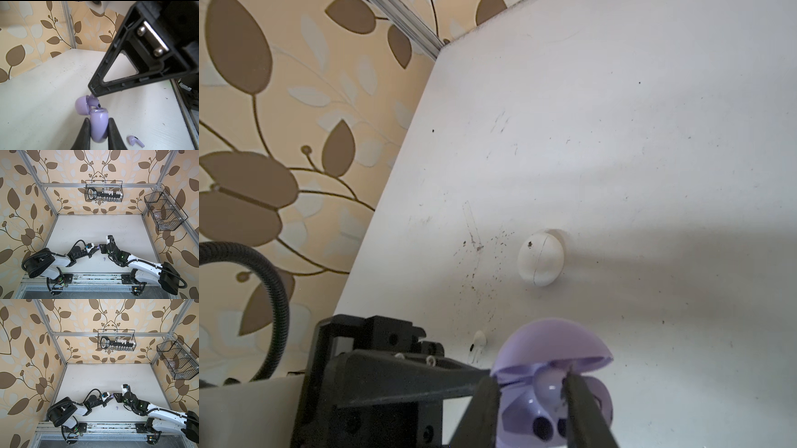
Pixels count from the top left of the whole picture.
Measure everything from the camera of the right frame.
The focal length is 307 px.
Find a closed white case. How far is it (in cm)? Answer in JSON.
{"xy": [540, 258], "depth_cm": 28.7}
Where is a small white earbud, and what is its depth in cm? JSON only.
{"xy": [478, 338], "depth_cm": 31.4}
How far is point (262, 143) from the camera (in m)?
0.535
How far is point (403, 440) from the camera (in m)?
0.158
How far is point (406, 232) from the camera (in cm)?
50.3
